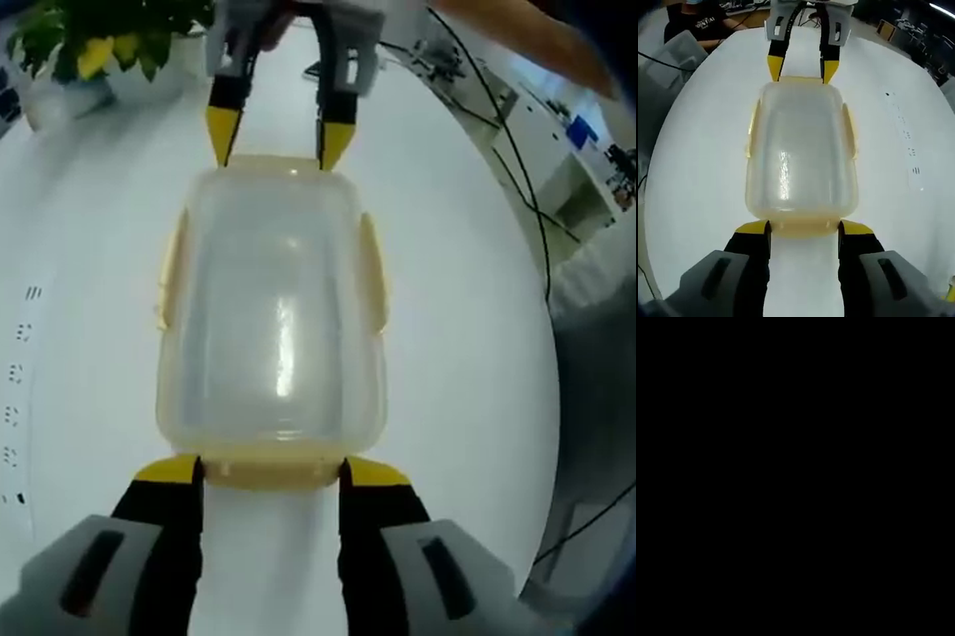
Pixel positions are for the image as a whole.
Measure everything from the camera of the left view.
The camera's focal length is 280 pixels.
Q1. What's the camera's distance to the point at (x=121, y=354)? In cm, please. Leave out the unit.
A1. 17

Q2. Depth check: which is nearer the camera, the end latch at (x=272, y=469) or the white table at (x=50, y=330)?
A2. end latch

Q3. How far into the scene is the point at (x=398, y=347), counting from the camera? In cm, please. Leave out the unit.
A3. 22

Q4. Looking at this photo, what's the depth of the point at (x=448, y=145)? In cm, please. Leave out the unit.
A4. 36

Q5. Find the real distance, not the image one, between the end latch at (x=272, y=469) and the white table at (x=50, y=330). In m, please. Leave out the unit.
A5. 0.23

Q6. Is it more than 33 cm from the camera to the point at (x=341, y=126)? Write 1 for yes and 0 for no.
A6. 0

